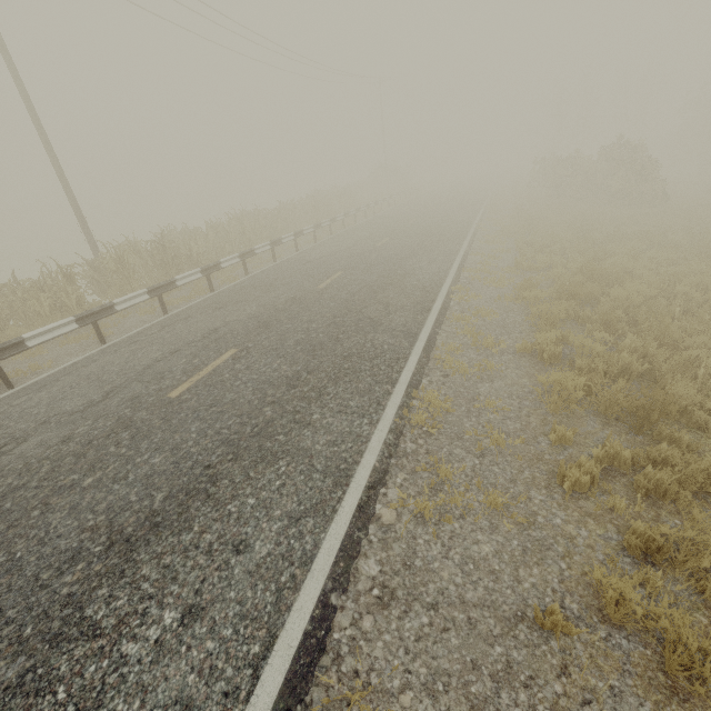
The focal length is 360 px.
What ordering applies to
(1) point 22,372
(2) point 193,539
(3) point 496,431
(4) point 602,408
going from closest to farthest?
(2) point 193,539 < (3) point 496,431 < (4) point 602,408 < (1) point 22,372

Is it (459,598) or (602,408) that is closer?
(459,598)

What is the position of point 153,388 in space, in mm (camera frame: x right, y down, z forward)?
(-3569, 580, 6293)

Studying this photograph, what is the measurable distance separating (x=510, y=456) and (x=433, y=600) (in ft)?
6.97

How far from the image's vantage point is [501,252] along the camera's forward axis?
45.1ft

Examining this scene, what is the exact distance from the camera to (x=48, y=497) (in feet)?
13.9

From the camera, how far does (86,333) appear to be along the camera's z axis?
973cm

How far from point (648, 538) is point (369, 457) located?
2877mm

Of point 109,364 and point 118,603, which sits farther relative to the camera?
point 109,364

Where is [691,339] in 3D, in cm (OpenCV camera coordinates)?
(603, -29, 638)

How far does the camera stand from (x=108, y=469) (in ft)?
15.0

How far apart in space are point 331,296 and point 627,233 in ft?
43.3

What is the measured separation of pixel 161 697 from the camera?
2.57 m

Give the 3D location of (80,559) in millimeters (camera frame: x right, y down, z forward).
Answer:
(-2710, 2009, 3504)

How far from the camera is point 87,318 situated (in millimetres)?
8281

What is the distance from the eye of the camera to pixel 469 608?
3094 mm

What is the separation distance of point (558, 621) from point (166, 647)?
10.3 ft

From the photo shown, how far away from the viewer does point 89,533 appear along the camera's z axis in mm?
3752

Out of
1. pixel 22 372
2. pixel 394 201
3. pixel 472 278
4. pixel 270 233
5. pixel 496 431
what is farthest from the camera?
pixel 394 201

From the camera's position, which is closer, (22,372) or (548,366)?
(548,366)

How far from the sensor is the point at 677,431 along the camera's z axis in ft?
14.9
